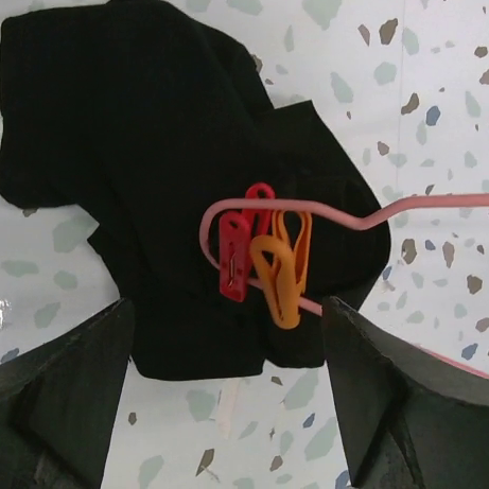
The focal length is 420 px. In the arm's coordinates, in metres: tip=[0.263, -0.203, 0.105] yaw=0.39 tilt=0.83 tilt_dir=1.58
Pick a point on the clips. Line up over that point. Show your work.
Clips: pixel (274, 274)
Going straight down, the gripper lands at: (181, 273)
Error right in the picture: about 0.025 m
Error up in the picture: about 0.007 m
Picture right, in the arm's axes = (cos(yaw), sin(yaw)) = (cos(0.39), sin(0.39)) = (0.925, 0.380)
Picture up, in the arm's axes = (-sin(yaw), cos(yaw)) = (-0.380, 0.925)
Move = error right * picture right + error up * picture up = 0.025 * (0.925, 0.380) + 0.007 * (-0.380, 0.925) = (0.020, 0.016) m
New position = tip + move = (0.263, -0.203) + (0.020, 0.016) = (0.283, -0.187) m
Distance to move = sqrt(0.020^2 + 0.016^2) = 0.026 m
Lined up before moving (within 0.02 m)? 0.026 >= 0.02, so no
